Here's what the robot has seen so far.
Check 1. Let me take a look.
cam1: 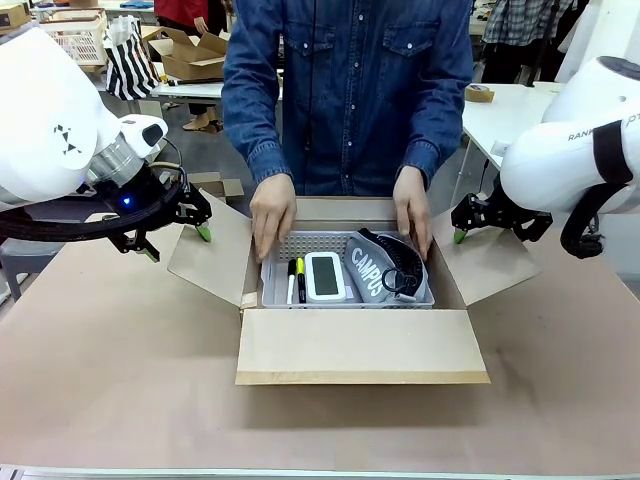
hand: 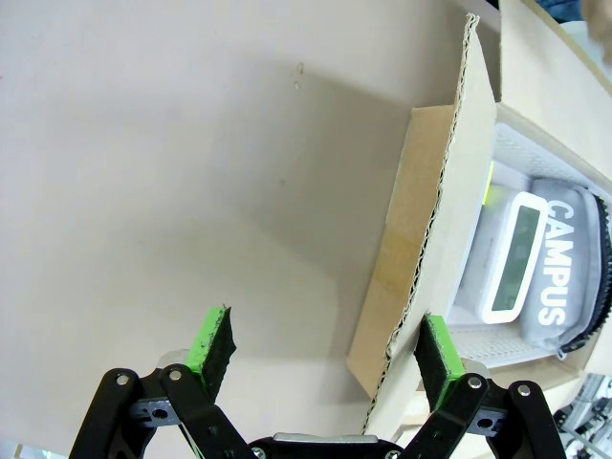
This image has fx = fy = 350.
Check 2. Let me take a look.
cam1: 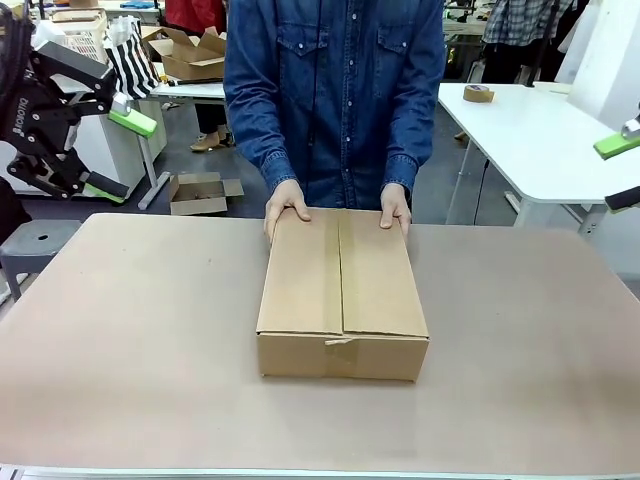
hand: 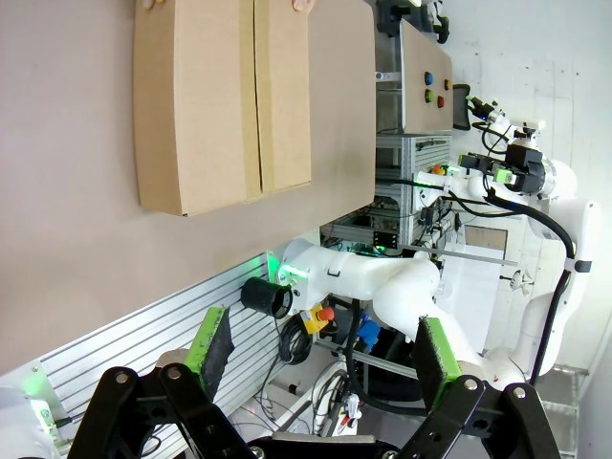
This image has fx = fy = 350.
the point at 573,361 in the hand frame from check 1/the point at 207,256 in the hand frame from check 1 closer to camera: point at 207,256 in the hand frame from check 1
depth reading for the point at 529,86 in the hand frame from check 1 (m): 0.196
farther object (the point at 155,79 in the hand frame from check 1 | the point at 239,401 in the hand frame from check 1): point at 239,401 in the hand frame from check 1
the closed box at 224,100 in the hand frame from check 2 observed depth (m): 0.389
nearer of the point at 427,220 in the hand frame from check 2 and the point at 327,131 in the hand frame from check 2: point at 327,131 in the hand frame from check 2
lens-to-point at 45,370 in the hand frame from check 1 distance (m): 0.237
